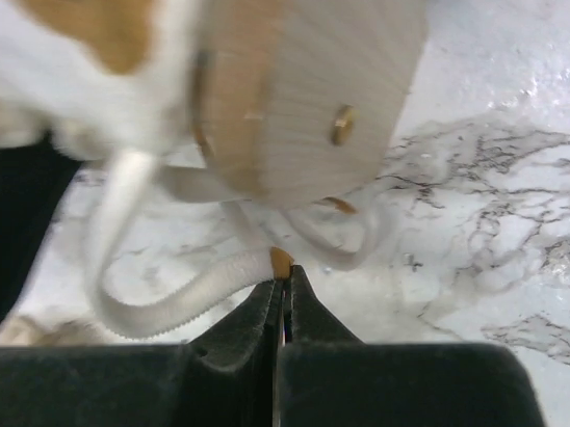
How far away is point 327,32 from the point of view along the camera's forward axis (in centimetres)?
8.2

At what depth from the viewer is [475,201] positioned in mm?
194

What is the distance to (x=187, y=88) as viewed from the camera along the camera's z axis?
3.64 inches

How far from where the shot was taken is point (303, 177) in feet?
0.34

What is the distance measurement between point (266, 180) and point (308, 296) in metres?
0.04

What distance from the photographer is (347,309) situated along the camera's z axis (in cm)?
22.7

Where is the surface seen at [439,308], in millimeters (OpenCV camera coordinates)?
(80, 49, 207)

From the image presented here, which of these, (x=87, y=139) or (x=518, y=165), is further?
(x=518, y=165)

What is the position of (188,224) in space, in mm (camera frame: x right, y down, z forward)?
(-61, 7, 262)

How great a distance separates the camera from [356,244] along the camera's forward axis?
0.22m

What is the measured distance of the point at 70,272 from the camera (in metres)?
0.31

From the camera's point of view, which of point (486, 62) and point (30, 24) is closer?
point (30, 24)

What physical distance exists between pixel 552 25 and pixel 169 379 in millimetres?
211

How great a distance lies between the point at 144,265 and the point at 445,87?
8.50 inches

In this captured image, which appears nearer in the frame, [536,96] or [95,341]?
[536,96]

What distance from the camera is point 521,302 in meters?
0.19

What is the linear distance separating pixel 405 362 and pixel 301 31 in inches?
2.41
